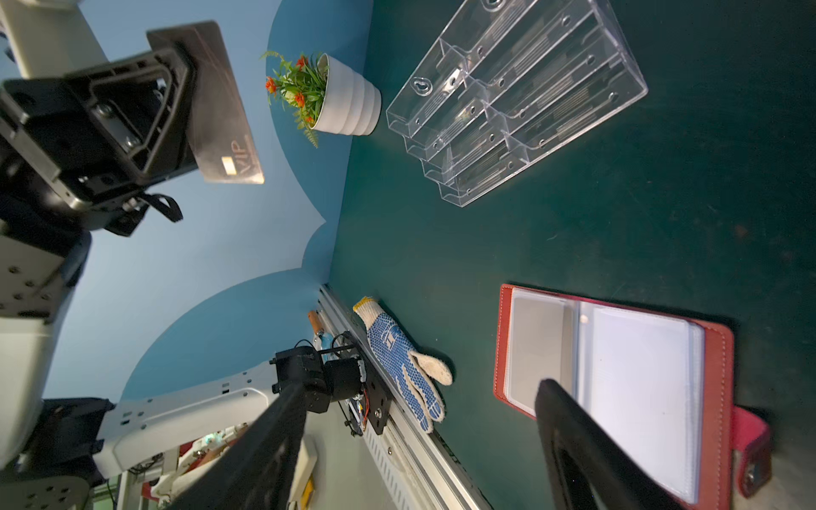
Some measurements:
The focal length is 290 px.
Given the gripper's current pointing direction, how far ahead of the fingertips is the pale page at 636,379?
The approach-axis offset between the TCP and the pale page at 636,379 is 2.8 inches.
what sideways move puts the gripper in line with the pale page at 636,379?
For the fingers to line up with the pale page at 636,379, the hand should shift 5.8 inches to the right.
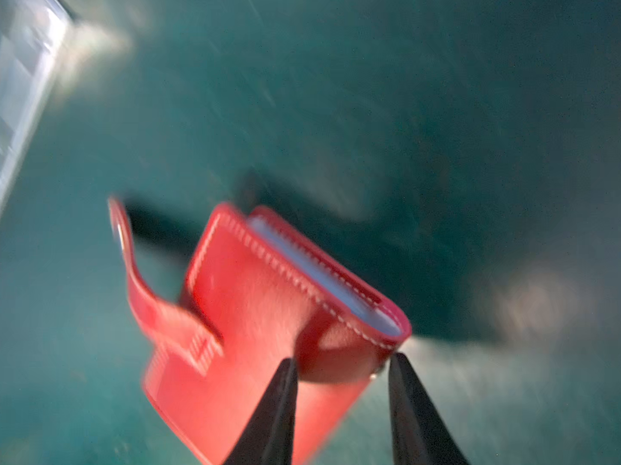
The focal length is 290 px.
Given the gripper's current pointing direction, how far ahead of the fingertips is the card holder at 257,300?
The approach-axis offset between the TCP and the card holder at 257,300 is 0.4 inches.
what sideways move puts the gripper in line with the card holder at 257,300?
For the fingers to line up with the card holder at 257,300, the hand should shift 1.1 inches to the left.
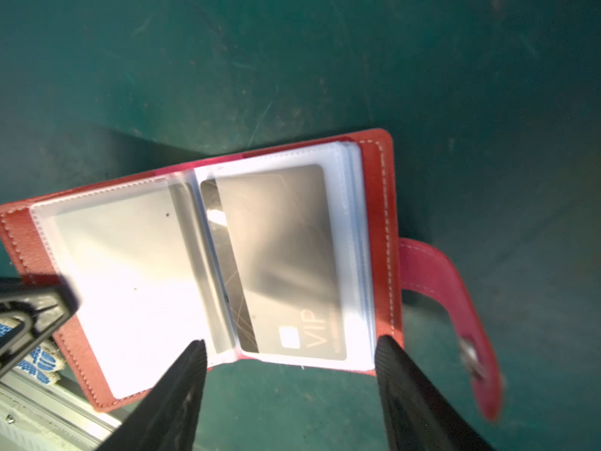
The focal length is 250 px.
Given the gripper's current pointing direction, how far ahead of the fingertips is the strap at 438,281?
The approach-axis offset between the TCP and the strap is 0.6 inches.
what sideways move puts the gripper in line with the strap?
For the fingers to line up with the strap, the hand should shift 2.2 inches to the right.
